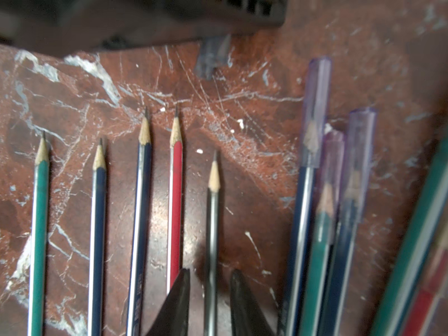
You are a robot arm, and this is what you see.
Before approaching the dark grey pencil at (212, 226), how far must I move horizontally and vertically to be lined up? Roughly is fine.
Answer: 1 millimetre to the right and 17 millimetres up.
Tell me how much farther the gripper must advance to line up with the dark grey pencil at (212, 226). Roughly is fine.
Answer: 15 millimetres.
